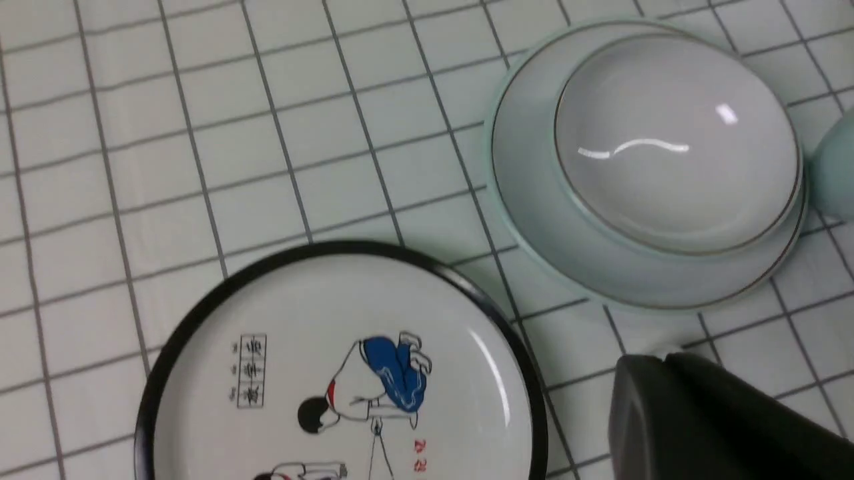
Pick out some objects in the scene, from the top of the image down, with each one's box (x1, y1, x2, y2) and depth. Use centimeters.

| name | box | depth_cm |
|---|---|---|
| white bowl | [484, 19, 807, 311] | 32.7 |
| white bowl | [552, 33, 803, 255] | 33.6 |
| white plate with black rim | [135, 241, 548, 480] | 30.3 |

